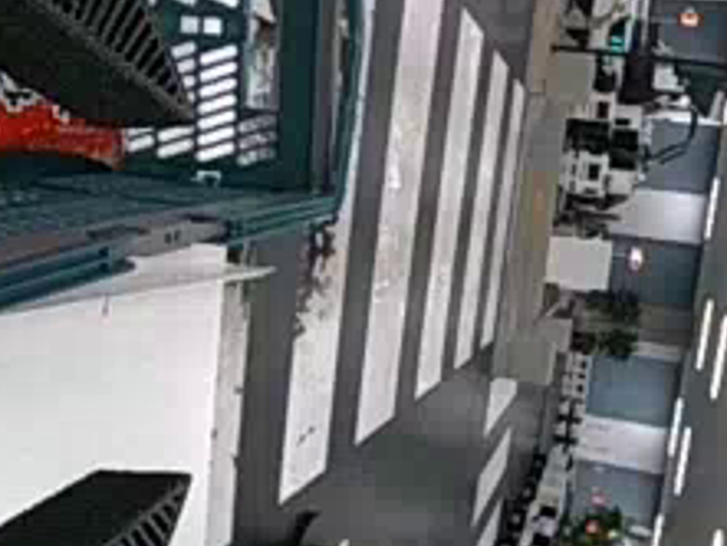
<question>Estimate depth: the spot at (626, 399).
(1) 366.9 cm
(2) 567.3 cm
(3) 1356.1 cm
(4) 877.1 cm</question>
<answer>(3) 1356.1 cm</answer>
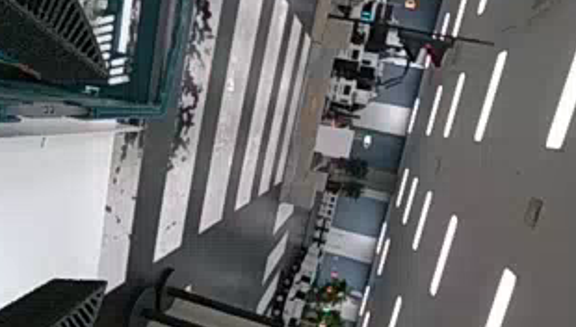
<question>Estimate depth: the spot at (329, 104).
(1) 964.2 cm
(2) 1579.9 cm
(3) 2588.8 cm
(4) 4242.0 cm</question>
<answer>(1) 964.2 cm</answer>
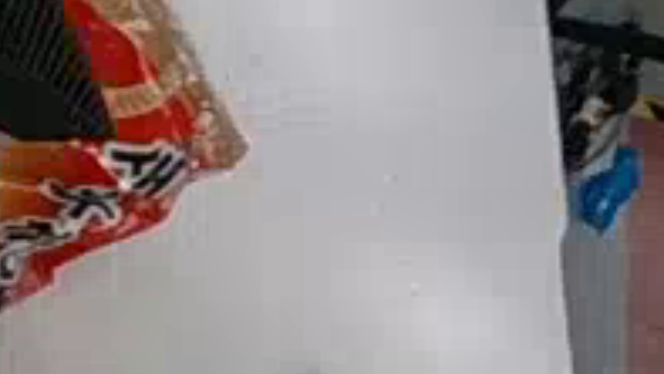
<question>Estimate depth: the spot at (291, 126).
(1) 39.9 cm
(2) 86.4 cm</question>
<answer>(1) 39.9 cm</answer>
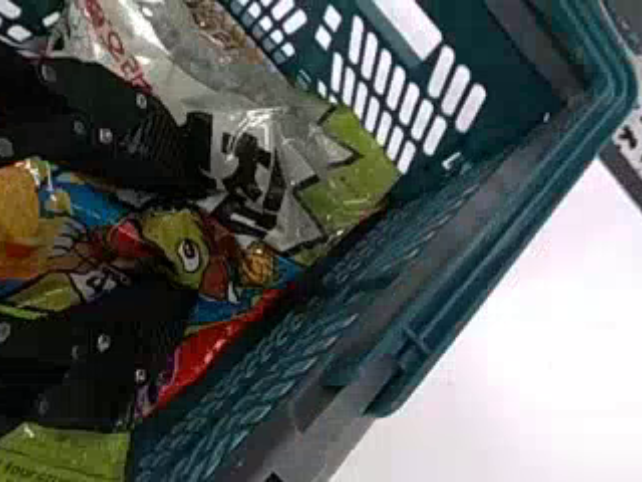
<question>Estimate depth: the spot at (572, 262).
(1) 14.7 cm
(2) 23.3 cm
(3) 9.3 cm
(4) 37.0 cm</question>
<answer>(4) 37.0 cm</answer>
